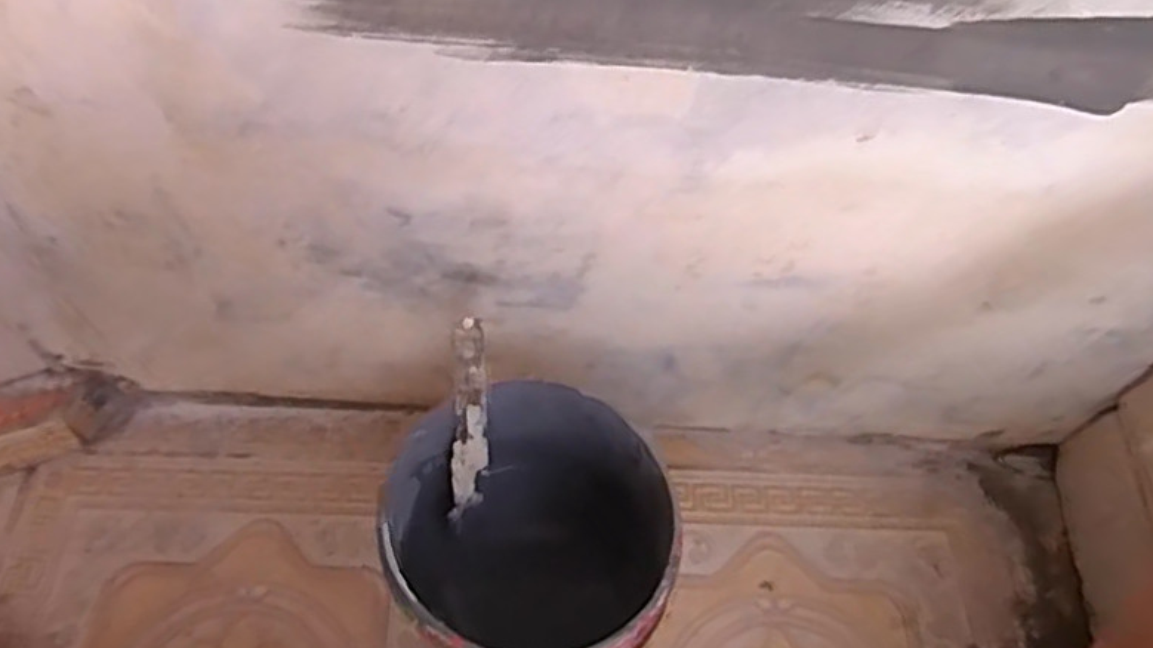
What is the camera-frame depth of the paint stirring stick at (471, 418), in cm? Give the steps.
Edges: (470, 316), (469, 507)
Physical span across the line of sight ≈ 12.6 cm
Span in the image = √((470 - 469)² + (507 - 316)²) = 191 px
Focal length ≈ 840 px
Depth = focal length · physical span / span in the image = 840 · 12.6 / 191 = 55.4 cm
